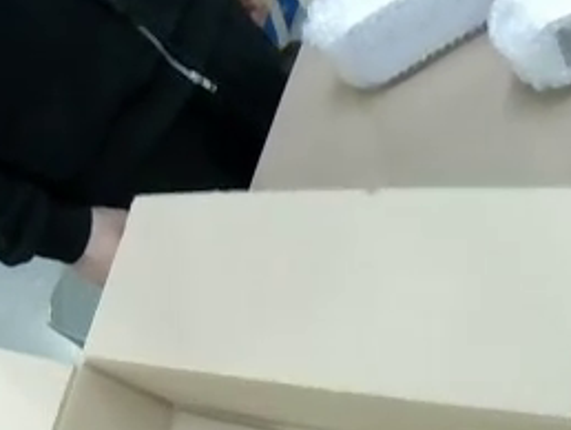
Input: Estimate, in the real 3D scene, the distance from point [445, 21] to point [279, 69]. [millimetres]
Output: 424 millimetres.
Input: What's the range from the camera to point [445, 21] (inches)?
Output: 24.3 inches.
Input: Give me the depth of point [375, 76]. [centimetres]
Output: 64.3 centimetres.
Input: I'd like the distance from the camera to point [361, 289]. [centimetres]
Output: 43.6 centimetres.
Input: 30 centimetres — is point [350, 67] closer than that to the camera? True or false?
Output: False.
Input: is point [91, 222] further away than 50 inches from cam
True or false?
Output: False.
